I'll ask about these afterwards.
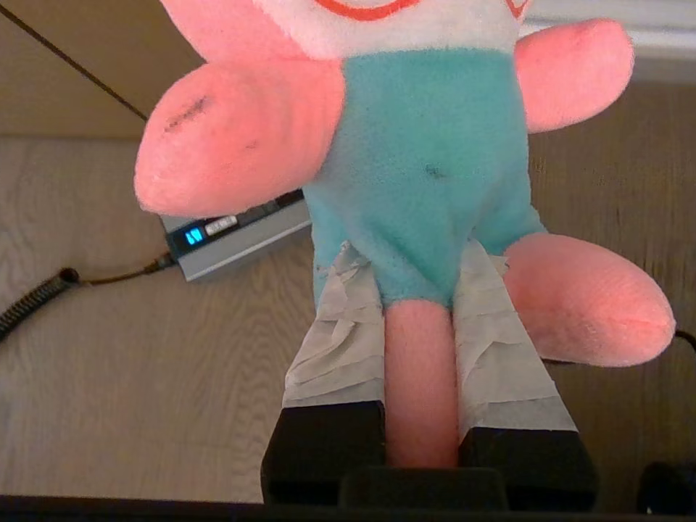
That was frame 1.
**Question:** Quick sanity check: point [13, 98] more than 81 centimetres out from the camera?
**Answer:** No

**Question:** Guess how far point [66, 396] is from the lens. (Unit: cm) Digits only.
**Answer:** 68.9

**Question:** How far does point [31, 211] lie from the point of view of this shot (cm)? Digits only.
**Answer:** 71.6

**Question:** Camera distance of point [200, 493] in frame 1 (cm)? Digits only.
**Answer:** 66.0

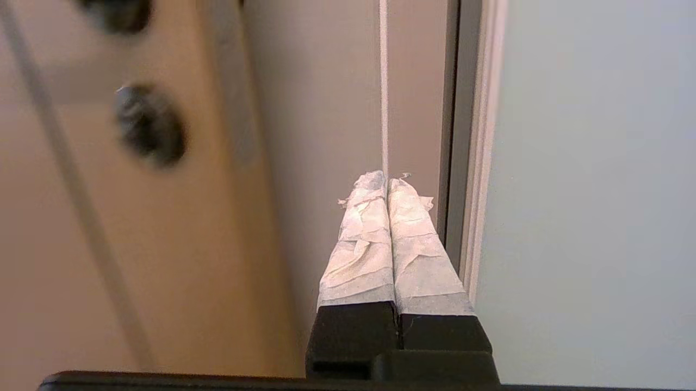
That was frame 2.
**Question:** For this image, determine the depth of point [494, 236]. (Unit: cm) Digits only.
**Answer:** 43.5

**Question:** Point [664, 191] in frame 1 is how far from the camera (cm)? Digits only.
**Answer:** 64.9

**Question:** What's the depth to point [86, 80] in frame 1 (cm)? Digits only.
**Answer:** 51.1

